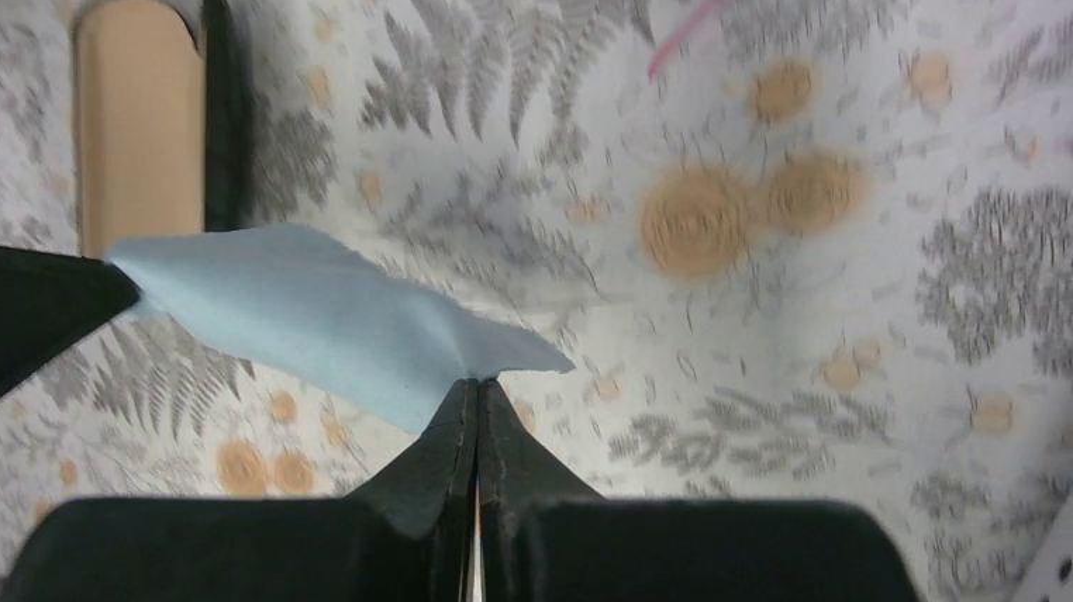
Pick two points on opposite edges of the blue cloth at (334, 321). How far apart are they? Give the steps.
Physical size ≈ 4.1 cm
Opposite edges: (309, 381), (361, 258)
Size in pixels = sqrt((361 - 309)^2 + (381 - 258)^2) = 134 px
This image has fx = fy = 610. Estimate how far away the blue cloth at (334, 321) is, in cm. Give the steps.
Distance from the camera = focal length * physical size / size in pixels = 610 * 4.1 / 134 = 18.7 cm
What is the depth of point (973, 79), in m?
0.198
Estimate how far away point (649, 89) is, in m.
0.239
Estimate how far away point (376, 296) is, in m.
0.177
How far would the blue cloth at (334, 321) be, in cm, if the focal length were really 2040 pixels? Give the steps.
Distance from the camera = focal length * physical size / size in pixels = 2040 * 4.1 / 134 = 62.4 cm
